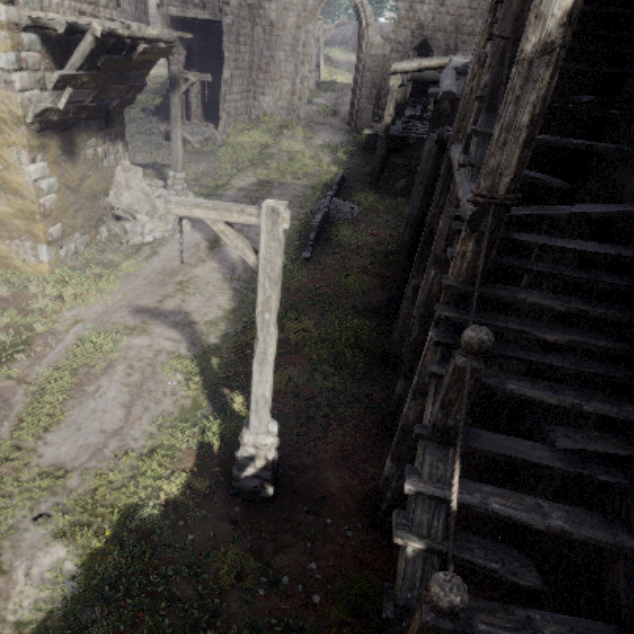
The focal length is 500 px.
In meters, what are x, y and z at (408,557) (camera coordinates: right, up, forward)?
(0.87, -2.30, 4.60)

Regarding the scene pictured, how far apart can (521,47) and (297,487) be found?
6849mm

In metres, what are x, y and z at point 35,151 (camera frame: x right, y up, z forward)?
(-7.35, 4.24, 13.21)

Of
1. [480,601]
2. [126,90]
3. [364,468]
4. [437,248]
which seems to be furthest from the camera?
[126,90]

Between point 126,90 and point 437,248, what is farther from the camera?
point 126,90

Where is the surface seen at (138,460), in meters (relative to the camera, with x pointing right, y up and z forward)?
(-3.13, -2.54, 8.44)

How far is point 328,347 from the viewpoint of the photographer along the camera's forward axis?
12.7 metres

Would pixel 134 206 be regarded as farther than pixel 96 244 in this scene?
Yes

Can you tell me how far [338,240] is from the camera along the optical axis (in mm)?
18957

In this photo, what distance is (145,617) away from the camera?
6.16 meters

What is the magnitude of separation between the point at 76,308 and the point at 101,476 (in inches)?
246

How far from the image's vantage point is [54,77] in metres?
12.0

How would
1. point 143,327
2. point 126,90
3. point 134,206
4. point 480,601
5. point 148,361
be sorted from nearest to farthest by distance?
1. point 480,601
2. point 148,361
3. point 143,327
4. point 126,90
5. point 134,206

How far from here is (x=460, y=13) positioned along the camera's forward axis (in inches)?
1240

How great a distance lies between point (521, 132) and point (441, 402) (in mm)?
2731

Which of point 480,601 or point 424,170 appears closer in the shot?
point 480,601

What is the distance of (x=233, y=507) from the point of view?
7968mm

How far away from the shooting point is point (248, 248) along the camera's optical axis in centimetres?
660

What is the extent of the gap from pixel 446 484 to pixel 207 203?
4.35m

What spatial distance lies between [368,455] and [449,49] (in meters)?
30.2

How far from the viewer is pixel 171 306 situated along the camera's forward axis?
13412 millimetres

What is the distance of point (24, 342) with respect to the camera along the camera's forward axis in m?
11.4

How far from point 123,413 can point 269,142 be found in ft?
78.5
